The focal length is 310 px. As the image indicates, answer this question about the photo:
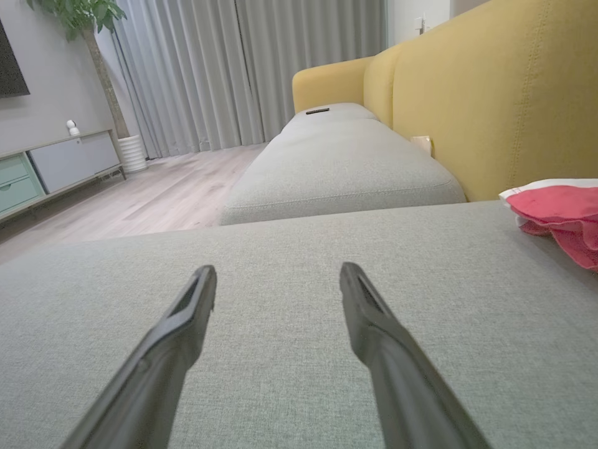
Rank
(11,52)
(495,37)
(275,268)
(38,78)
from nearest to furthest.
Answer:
(275,268) → (495,37) → (11,52) → (38,78)

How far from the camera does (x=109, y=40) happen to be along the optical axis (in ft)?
11.47

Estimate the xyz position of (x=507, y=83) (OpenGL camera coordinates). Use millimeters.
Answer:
(358, 240, -564)

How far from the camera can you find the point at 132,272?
0.37 metres

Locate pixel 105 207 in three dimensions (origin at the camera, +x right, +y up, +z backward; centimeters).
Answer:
(-142.1, 12.5, -215.7)

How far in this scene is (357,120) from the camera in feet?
5.03

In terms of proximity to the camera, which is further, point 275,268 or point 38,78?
point 38,78

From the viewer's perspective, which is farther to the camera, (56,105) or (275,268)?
(56,105)

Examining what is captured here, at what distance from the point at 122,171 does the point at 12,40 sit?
4.296 ft

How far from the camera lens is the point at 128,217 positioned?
188.5 cm

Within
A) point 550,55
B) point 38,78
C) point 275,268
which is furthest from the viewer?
point 38,78

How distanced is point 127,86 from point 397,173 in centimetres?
414.1

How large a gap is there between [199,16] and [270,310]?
13.385 feet

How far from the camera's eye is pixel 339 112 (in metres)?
1.97

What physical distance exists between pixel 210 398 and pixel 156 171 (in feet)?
11.32

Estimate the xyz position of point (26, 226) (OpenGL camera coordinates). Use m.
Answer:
(-1.952, -0.008, -2.018)

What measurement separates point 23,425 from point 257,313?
194 mm

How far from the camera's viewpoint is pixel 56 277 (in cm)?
39.4

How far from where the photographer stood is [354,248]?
0.35 meters

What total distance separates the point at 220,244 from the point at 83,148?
278.9 cm

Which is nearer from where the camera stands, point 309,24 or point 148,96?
point 309,24

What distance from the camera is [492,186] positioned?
631mm

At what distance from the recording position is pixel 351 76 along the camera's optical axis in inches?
106.78
